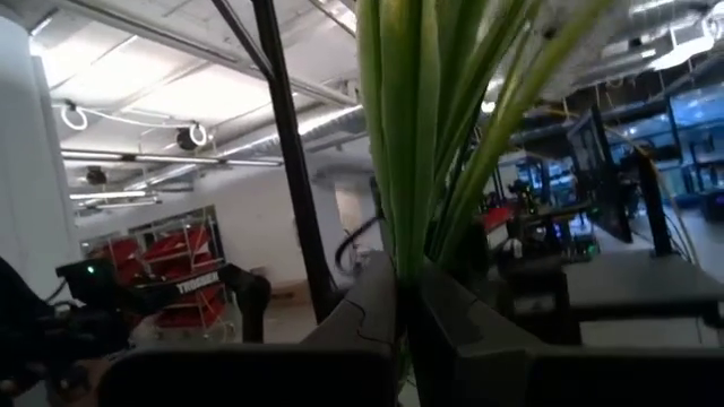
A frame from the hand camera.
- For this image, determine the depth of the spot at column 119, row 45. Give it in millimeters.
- 2923 millimeters.
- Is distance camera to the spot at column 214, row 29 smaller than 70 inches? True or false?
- False.
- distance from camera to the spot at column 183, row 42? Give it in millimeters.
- 2818 millimeters.
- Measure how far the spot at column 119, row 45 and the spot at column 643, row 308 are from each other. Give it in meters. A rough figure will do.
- 3.68 meters.
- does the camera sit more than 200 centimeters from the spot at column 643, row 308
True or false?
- False.
